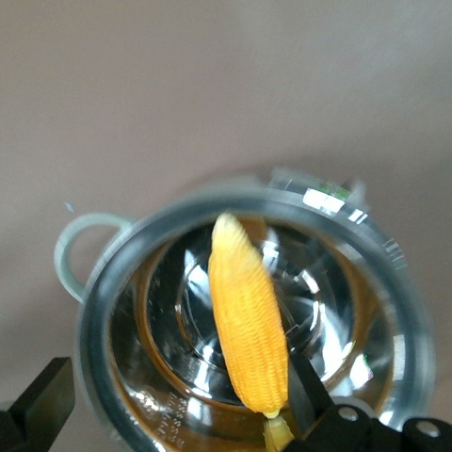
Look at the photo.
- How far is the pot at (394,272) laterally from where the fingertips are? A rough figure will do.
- Something like 13 centimetres right.
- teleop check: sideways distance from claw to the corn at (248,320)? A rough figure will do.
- For the corn at (248,320): 4 centimetres right.
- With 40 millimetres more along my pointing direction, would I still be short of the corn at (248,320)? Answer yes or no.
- Yes
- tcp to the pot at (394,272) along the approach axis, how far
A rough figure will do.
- Something like 6 centimetres.
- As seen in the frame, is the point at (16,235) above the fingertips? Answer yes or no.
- Yes.
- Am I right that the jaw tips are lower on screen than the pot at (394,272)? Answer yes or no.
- Yes.
